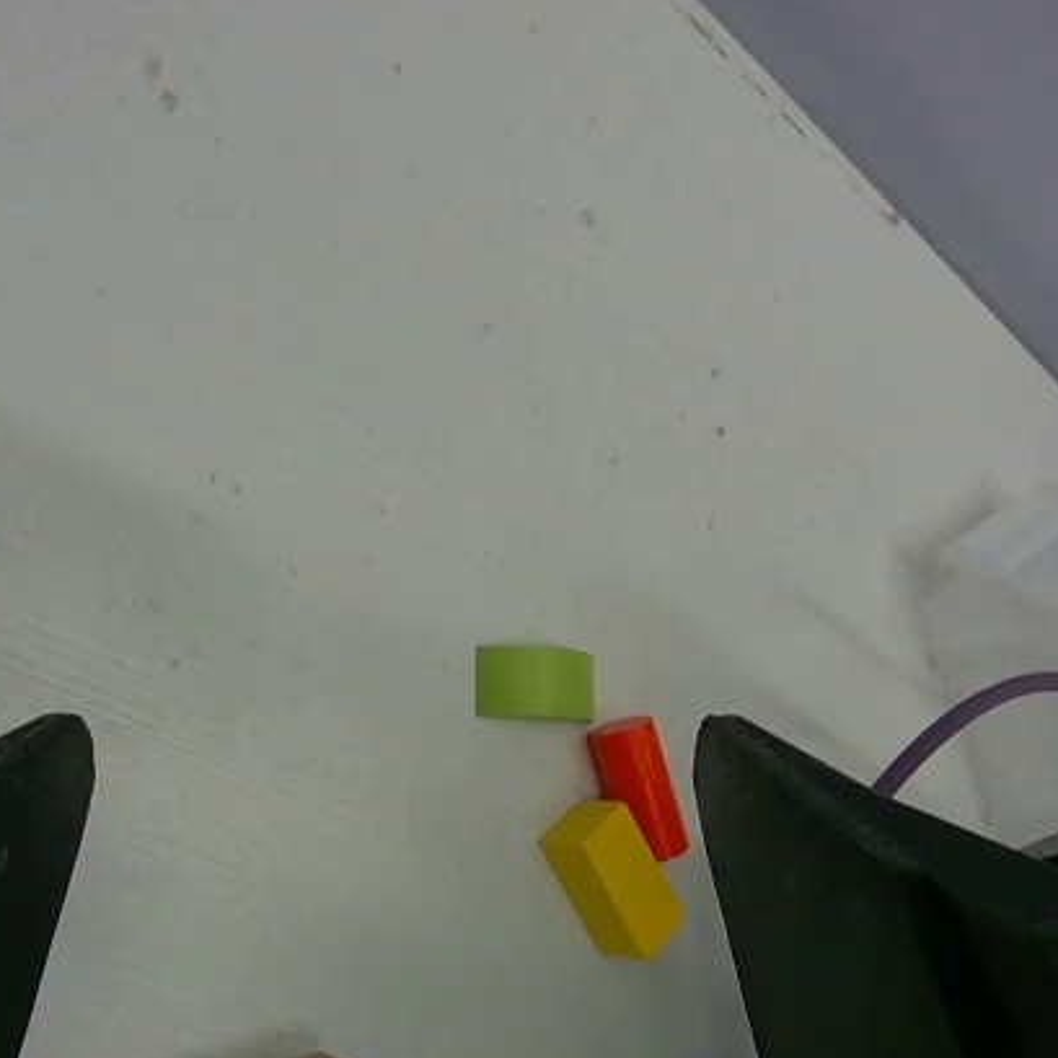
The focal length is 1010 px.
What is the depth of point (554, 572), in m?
0.381
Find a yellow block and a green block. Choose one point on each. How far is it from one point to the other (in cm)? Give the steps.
Yellow block: at (619, 891), depth ≈ 34.6 cm
Green block: at (521, 679), depth ≈ 35.2 cm
Difference in the image plane ≈ 8.0 cm
Depth difference = 35.2 − 34.6 = 0.6 cm
Distance = √(difference in the image plane² + depth difference²) = √(8.0² + 0.6²) = 8.0 cm
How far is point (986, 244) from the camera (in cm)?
59.5
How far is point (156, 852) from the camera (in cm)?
28.3
